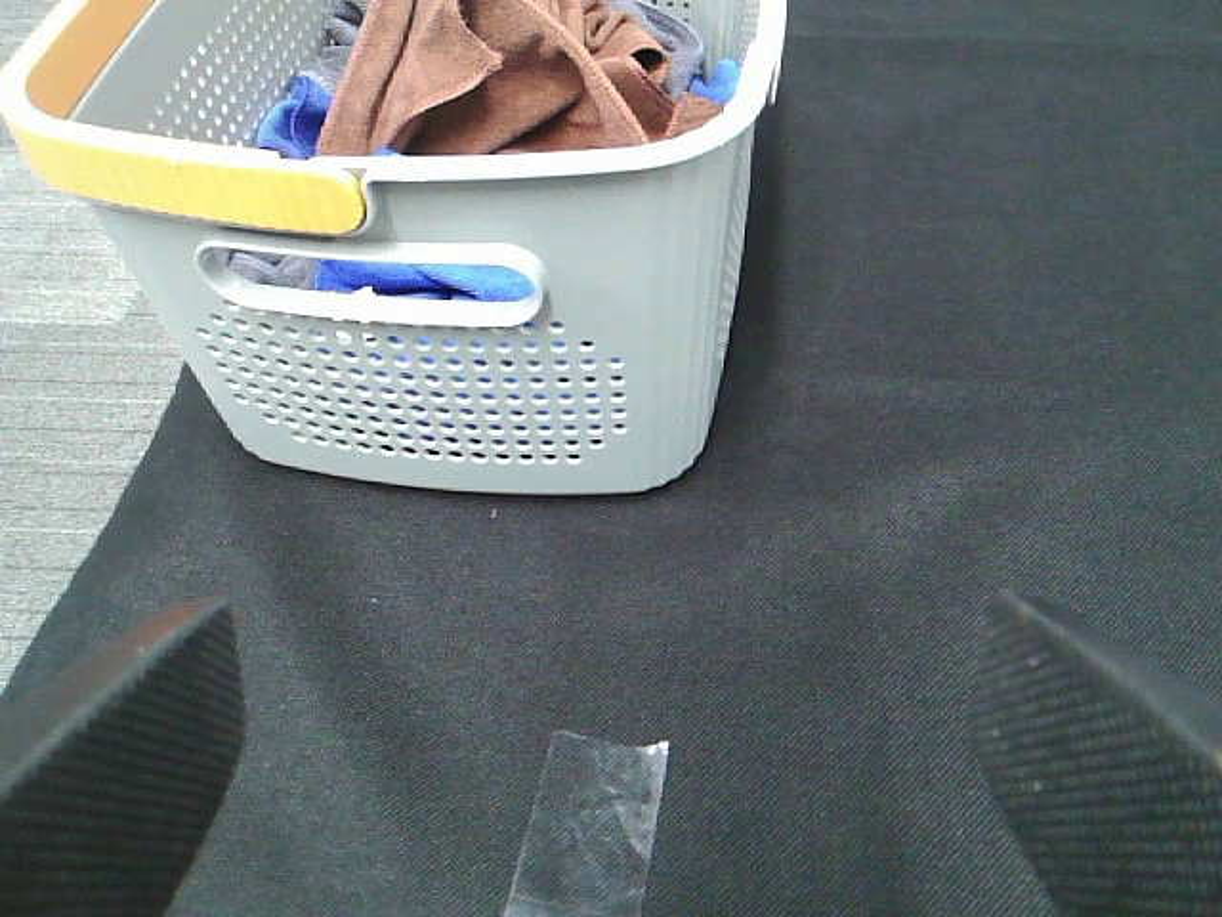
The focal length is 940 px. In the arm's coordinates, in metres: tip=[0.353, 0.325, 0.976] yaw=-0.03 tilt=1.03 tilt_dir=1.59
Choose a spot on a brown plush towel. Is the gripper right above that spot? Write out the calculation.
Brown plush towel: at (499, 75)
Spot straight below the gripper: below the picture
Gap right in the picture ≈ -0.060 m
Gap up in the picture ≈ 0.359 m
Picture right, in the arm's axes = (cos(yaw), sin(yaw)) = (cos(-0.03), sin(-0.03)) = (1.000, -0.030)
Picture up, in the arm's axes = (-sin(yaw), cos(yaw)) = (0.030, 1.000)
Move = gap right × picture right + gap up × picture up = -0.060 × (1.000, -0.030) + 0.359 × (0.030, 1.000) = (-0.049, 0.361) m
Target = tip + move = (0.353, 0.325) + (-0.049, 0.361) = (0.304, 0.686) m
Length of the move = √((-0.049)² + 0.361²) = 0.364 m
Lined up (within 0.02 m)? 0.364 ≥ 0.02, so no
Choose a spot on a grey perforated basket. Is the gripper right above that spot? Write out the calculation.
Grey perforated basket: at (476, 362)
Spot straight below the gripper: below the picture
Gap right in the picture ≈ -0.058 m
Gap up in the picture ≈ 0.185 m
Picture right, in the arm's axes = (cos(yaw), sin(yaw)) = (cos(-0.03), sin(-0.03)) = (1.000, -0.030)
Picture up, in the arm's axes = (-sin(yaw), cos(yaw)) = (0.030, 1.000)
Move = gap right × picture right + gap up × picture up = -0.058 × (1.000, -0.030) + 0.185 × (0.030, 1.000) = (-0.052, 0.187) m
Target = tip + move = (0.353, 0.325) + (-0.052, 0.187) = (0.301, 0.512) m
Length of the move = √((-0.052)² + 0.187²) = 0.194 m
Lined up (within 0.02 m)? 0.194 ≥ 0.02, so no
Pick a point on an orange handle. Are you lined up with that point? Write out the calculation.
Orange handle: at (174, 163)
Spot straight below the gripper: below the picture
Gap right in the picture ≈ -0.137 m
Gap up in the picture ≈ 0.192 m
Picture right, in the arm's axes = (cos(yaw), sin(yaw)) = (cos(-0.03), sin(-0.03)) = (1.000, -0.030)
Picture up, in the arm's axes = (-sin(yaw), cos(yaw)) = (0.030, 1.000)
Move = gap right × picture right + gap up × picture up = -0.137 × (1.000, -0.030) + 0.192 × (0.030, 1.000) = (-0.131, 0.196) m
Target = tip + move = (0.353, 0.325) + (-0.131, 0.196) = (0.222, 0.521) m
Length of the move = √((-0.131)² + 0.196²) = 0.236 m
Lined up (within 0.02 m)? 0.236 ≥ 0.02, so no
